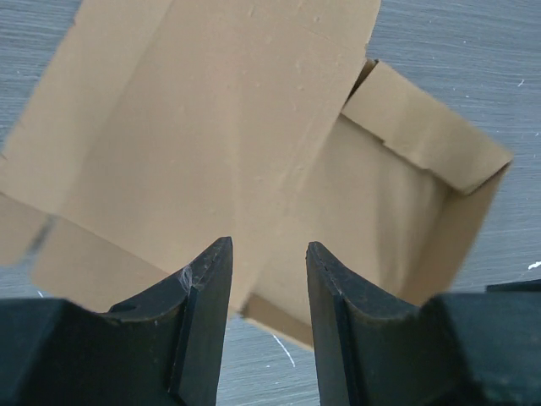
From the camera, how far is the surface at (474,257)? (Unit: meters) Number only.
0.424

What distance separates the surface at (527,170) from the camera? (Unit: meters) Number only.
0.437

From where this photo was taken, how far away is the surface at (12,183)? (Unit: meters) Number only.
0.272

Which is at a greater distance from the camera, the surface at (376,320) or the surface at (475,170)?
surface at (475,170)

I'd like the distance from the camera to the surface at (216,254). (Unit: meters) Number only.
0.121

Please compute the straight-line distance between the surface at (474,257) and the surface at (216,254). (Unit: meters) Number only.
0.417

How much distance separates the camera from the surface at (14,266)? (Unit: meters) Number only.
0.283

